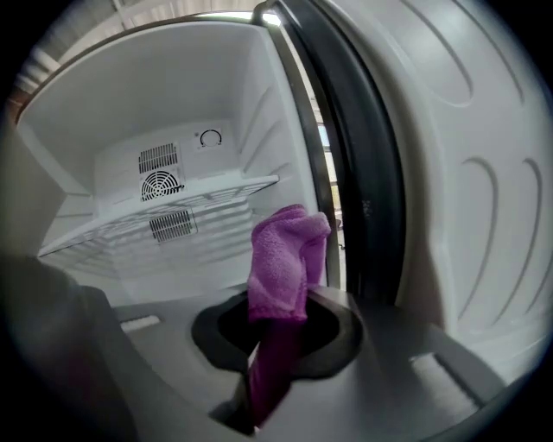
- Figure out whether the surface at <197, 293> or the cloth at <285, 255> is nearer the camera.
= cloth at <285, 255>
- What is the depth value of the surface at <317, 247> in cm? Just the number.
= 9.8
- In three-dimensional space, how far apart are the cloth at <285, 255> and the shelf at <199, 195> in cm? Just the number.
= 8.7
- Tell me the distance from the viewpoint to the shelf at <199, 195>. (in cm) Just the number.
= 10.2
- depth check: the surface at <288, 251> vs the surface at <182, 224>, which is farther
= surface at <182, 224>
